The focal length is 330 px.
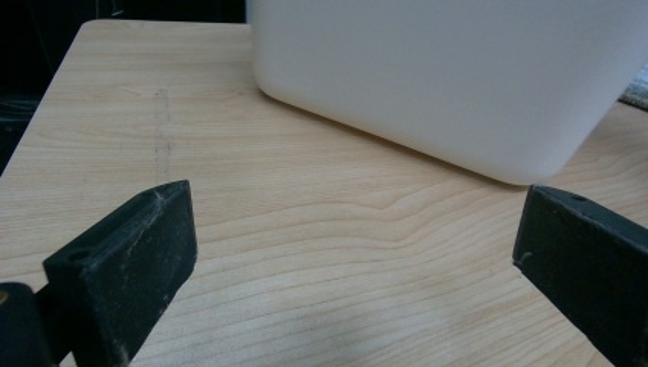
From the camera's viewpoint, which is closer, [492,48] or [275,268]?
[275,268]

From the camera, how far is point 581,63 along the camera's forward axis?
0.17 metres

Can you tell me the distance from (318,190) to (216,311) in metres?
0.09

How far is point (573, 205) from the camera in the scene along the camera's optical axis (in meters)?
0.07

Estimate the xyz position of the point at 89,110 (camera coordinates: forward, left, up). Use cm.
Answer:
(23.9, 17.0, 5.3)

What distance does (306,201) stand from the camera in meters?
0.20

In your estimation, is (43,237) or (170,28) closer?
(43,237)

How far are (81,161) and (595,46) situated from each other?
284mm

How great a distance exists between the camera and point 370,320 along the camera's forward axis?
0.469 feet

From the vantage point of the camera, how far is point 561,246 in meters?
0.07

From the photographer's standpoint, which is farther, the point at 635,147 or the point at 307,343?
the point at 635,147

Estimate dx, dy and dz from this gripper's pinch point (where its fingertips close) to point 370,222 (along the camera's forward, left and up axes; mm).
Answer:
(75, -17, -14)

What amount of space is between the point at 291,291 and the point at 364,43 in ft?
0.52

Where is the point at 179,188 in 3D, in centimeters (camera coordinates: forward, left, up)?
(8.4, 3.7, -0.1)

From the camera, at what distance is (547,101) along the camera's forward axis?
0.18m

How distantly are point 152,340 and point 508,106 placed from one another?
0.21 m

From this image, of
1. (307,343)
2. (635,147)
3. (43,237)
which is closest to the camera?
(307,343)

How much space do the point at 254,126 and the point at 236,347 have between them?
6.45 inches

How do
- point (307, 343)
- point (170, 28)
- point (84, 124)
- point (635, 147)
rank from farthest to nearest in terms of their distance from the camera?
point (170, 28)
point (635, 147)
point (84, 124)
point (307, 343)

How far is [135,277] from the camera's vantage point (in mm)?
65

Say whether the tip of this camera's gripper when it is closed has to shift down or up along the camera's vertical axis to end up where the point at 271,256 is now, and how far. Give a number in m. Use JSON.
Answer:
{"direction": "down", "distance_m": 0.028}

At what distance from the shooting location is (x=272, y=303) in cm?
14.3

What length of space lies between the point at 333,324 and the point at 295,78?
0.18m

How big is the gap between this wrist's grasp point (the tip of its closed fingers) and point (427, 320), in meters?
0.07

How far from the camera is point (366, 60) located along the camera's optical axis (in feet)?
0.72

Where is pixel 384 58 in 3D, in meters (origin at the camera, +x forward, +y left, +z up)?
(0.214, -0.039, 0.081)

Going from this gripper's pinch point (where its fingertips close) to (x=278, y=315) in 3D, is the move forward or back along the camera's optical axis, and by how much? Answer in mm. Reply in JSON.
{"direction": "forward", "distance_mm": 26}
